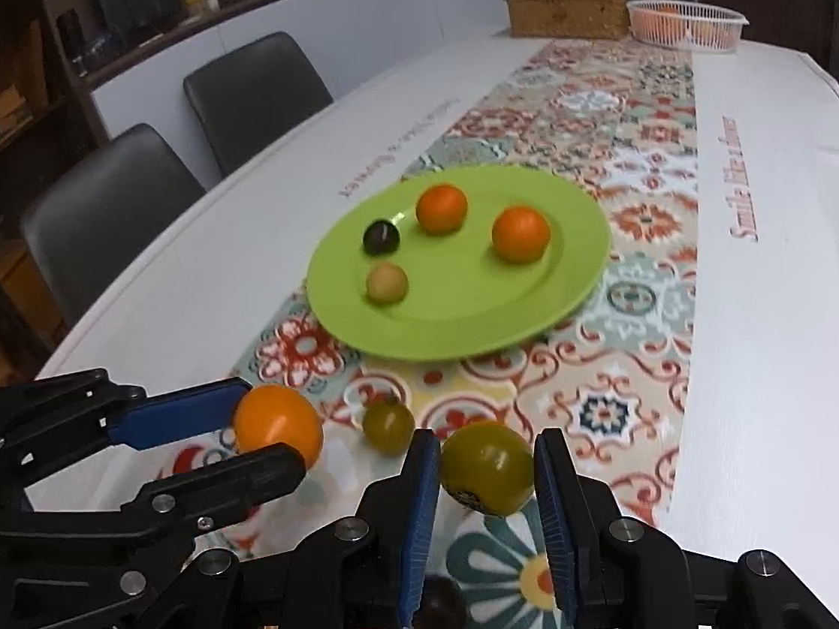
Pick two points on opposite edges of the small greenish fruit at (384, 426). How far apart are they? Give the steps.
Real size ≈ 2.8 cm
Endpoints: (375, 450), (397, 399)
Size in pixels = √((397 − 375)² + (450 − 399)²) = 56 px
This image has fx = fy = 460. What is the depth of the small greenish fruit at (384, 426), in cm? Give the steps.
Depth = focal length × real size ÷ size in pixels = 460 × 2.8 ÷ 56 = 23.0 cm
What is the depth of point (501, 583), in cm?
17.9
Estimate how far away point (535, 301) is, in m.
0.280
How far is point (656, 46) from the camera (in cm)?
77.2
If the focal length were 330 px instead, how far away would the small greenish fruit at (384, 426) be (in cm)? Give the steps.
Depth = focal length × real size ÷ size in pixels = 330 × 2.8 ÷ 56 = 16.5 cm
